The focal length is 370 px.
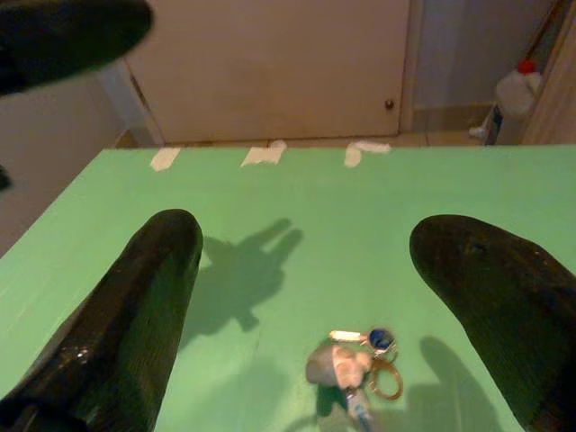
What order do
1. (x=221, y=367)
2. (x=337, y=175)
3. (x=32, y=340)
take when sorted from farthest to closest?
(x=337, y=175) > (x=32, y=340) > (x=221, y=367)

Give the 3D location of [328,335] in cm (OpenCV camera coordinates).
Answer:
(3.3, 8.9, 27.2)

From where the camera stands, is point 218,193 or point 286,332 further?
point 218,193

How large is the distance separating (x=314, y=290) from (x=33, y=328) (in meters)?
0.247

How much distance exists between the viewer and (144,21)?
15.0 cm

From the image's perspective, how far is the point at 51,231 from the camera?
410 millimetres

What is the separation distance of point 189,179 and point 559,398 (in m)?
0.418

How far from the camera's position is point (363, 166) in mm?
413

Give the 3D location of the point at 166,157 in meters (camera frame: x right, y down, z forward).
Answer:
(-0.156, -0.078, 0.484)

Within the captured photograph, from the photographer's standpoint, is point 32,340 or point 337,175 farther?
point 337,175

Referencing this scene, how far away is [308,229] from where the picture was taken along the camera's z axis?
1.162 feet

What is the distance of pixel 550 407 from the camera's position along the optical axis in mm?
65

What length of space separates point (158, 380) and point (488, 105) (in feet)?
4.012

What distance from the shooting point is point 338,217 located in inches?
14.20

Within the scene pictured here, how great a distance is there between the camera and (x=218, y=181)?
1.408 ft

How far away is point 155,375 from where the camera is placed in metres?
0.072

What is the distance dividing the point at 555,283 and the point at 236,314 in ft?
0.847

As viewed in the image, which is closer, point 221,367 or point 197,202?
point 221,367

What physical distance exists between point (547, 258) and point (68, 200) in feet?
1.625

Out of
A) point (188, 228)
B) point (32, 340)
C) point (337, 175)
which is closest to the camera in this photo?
point (188, 228)

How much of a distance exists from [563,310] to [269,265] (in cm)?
27.6

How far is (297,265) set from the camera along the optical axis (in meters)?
0.324

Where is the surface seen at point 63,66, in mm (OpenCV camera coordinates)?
(-84, -57, 138)
